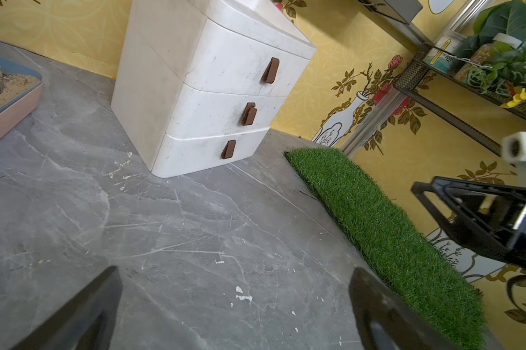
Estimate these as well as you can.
**The brown handle @ (270, 73): left or right of the hand?
Options: right | left**
right

**Does the bottom drawer @ (193, 154) appear on the left or right relative to the tool tip?
Options: right | left**
left

**Would a 0.14 m advance of the TCP along its approach vector fall short of the brown handle @ (270, 73)?
Options: Yes | No**
Yes

**fingertips to the bottom drawer @ (193, 154), forward component along the gripper's pointing direction only?
Options: 0.275 m | 0.125 m**
0.275 m

